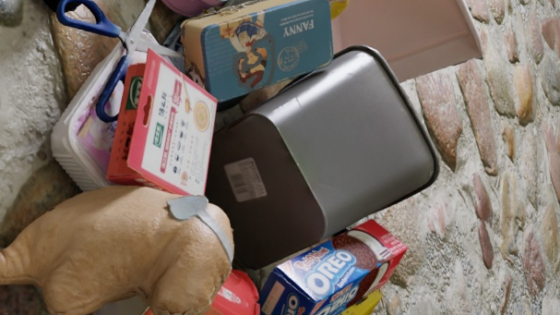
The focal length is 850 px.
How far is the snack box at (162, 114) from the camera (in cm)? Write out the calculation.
Opposite edges: (152, 49), (127, 184)
Real span ~ 12.8 cm
Apparent span = sqrt((152 - 127)**2 + (184 - 49)**2) = 137 px
Distance = focal length * real span / apparent span = 850 * 12.8 / 137 = 79.4 cm
